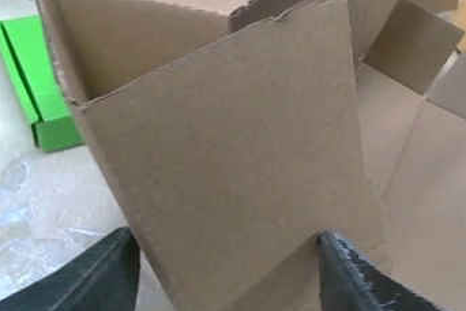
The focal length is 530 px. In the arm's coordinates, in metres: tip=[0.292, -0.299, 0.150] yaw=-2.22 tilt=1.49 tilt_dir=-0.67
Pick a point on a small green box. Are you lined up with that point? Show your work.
Small green box: pixel (21, 41)
Spot straight below the gripper: (228, 243)
Error right in the image: about -0.108 m
Error up in the image: about 0.170 m
Image right, in the arm's axes = (cos(yaw), sin(yaw)) = (cos(-2.22), sin(-2.22)) = (-0.605, -0.797)
Image up, in the arm's axes = (-sin(yaw), cos(yaw)) = (0.797, -0.605)
Move = error right * image right + error up * image up = -0.108 * (-0.605, -0.797) + 0.170 * (0.797, -0.605) = (0.201, -0.017) m
Goal = tip + move = (0.292, -0.299) + (0.201, -0.017) = (0.493, -0.316) m
Length of the move = sqrt(0.201^2 + (-0.017)^2) = 0.202 m
Lined up (within 0.02 m)? 0.202 >= 0.02, so no
